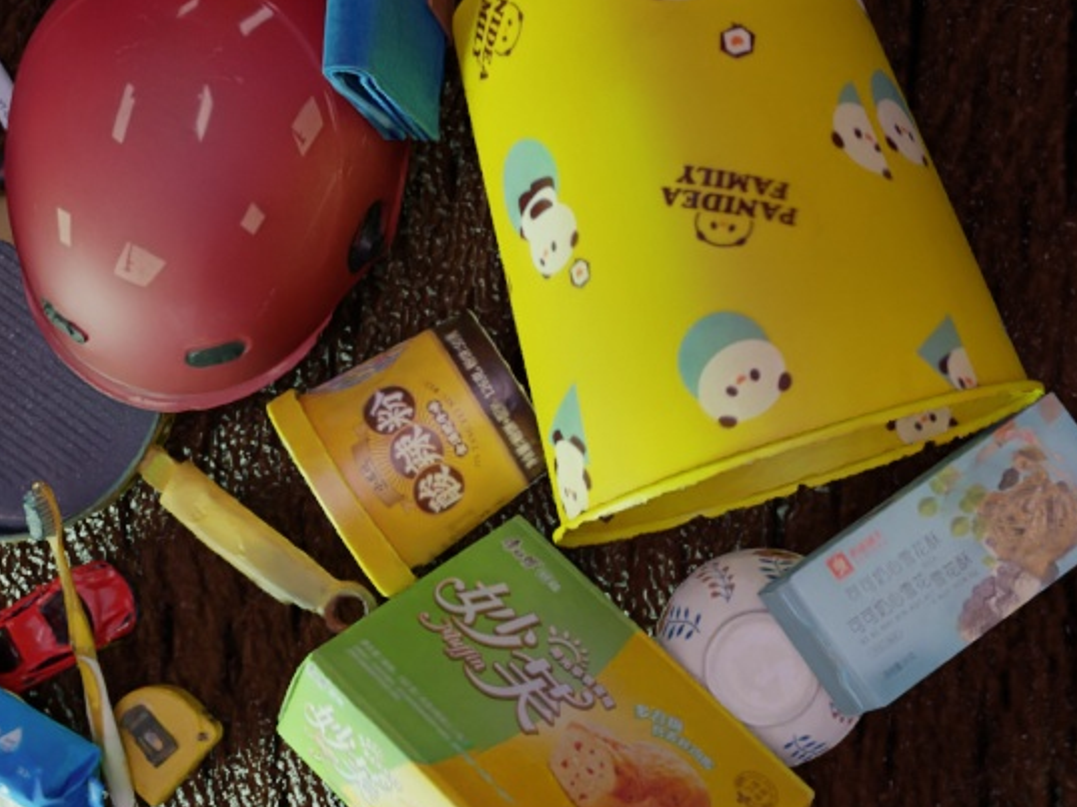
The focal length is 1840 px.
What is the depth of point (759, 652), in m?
0.89
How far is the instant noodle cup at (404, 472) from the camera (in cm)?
93.4
